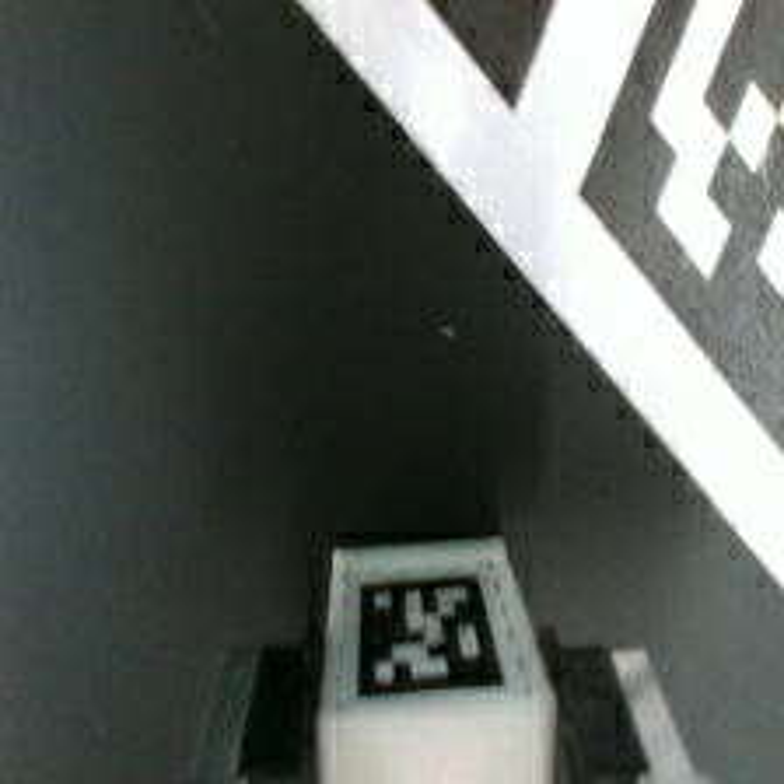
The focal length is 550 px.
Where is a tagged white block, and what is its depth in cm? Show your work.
Location: (435, 670)
Edges: (327, 661), (540, 661)
Apparent span = 540 − 327 = 213 px
Real span ≈ 2.8 cm
Distance from the camera = focal length × real span ÷ apparent span = 550 × 2.8 ÷ 213 = 7.2 cm
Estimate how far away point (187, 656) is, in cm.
10.0
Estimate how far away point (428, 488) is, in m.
0.098
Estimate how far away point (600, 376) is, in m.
0.096
